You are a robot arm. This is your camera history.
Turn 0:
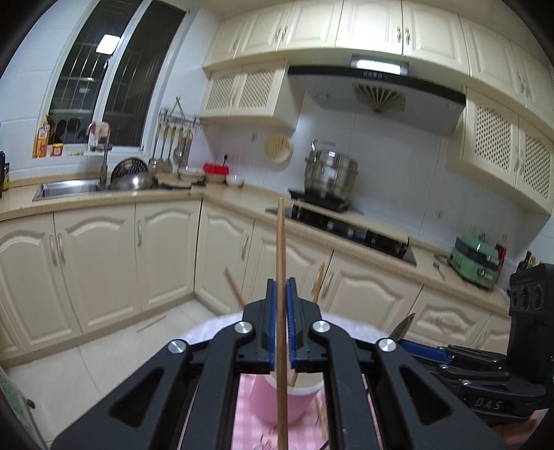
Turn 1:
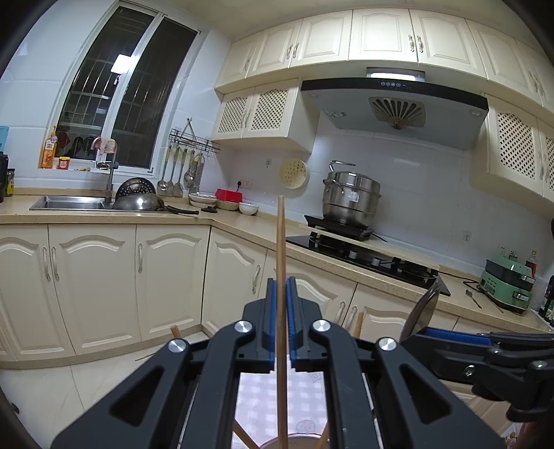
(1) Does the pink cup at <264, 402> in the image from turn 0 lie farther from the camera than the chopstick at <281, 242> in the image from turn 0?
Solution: Yes
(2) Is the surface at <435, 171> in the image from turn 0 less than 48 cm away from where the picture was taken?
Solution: No
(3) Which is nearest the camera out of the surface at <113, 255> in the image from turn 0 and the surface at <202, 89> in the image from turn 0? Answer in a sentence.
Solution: Weighing the surface at <113, 255> in the image from turn 0 against the surface at <202, 89> in the image from turn 0 for camera distance, the nearer is the surface at <113, 255> in the image from turn 0.
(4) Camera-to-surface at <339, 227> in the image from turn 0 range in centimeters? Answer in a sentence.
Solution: The distance from the camera to the surface at <339, 227> in the image from turn 0 is 94.6 cm.
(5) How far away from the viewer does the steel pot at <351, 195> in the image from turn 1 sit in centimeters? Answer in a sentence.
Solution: The camera depth at the steel pot at <351, 195> in the image from turn 1 is 90.4 cm.
